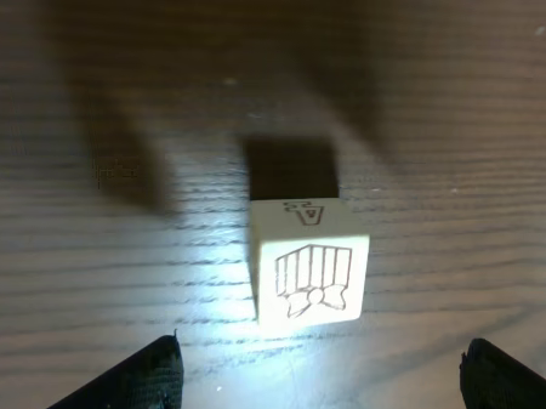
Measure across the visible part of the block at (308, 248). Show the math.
Actual span ≈ 3.8 cm
Opposite edges: (307, 200), (312, 324)
Span in the image = √((312 − 307)² + (324 − 200)²) = 124 px
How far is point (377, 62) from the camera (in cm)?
11.9
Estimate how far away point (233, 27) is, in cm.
10.6
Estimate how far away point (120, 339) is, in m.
0.133
